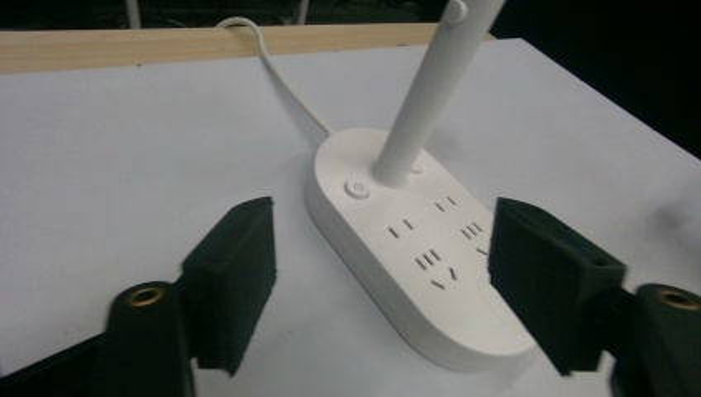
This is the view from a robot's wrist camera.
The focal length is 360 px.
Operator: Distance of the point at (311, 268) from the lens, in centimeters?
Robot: From the viewpoint of this photo, the point at (311, 268) is 21.5 centimeters away.
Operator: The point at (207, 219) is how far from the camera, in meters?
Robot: The point at (207, 219) is at a depth of 0.217 meters.
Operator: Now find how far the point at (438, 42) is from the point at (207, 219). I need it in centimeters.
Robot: The straight-line distance between the point at (207, 219) and the point at (438, 42) is 16.2 centimeters.
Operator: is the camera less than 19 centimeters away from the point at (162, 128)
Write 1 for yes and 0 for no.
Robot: 0
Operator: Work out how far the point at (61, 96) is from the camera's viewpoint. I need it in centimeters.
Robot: The point at (61, 96) is at a depth of 24.8 centimeters.
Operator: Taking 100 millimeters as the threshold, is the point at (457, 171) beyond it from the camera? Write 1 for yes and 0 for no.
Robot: 1
